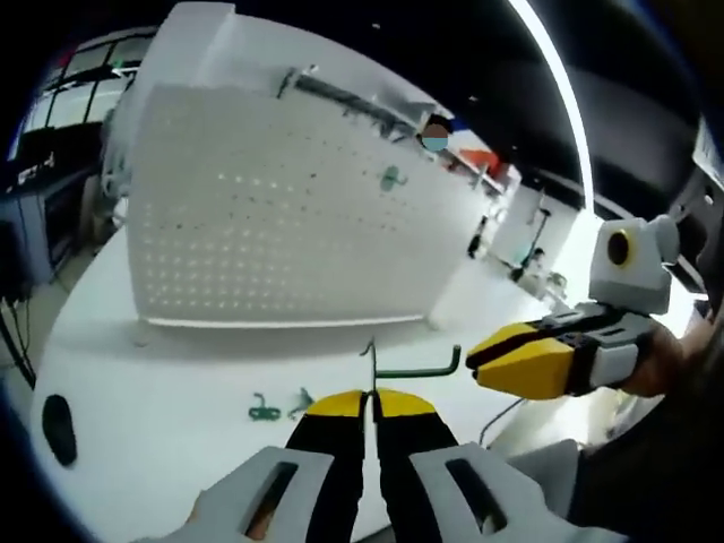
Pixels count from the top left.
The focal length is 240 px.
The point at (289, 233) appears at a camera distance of 0.350 meters.
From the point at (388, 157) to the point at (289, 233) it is 0.201 meters.
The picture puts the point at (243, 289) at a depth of 0.358 meters.
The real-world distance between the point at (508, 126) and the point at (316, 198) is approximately 3.826 meters.
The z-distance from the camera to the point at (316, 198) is 0.341 meters.
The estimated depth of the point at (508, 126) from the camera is 2.610 meters.
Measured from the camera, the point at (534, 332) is 0.110 meters away.
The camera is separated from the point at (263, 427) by 0.249 meters.
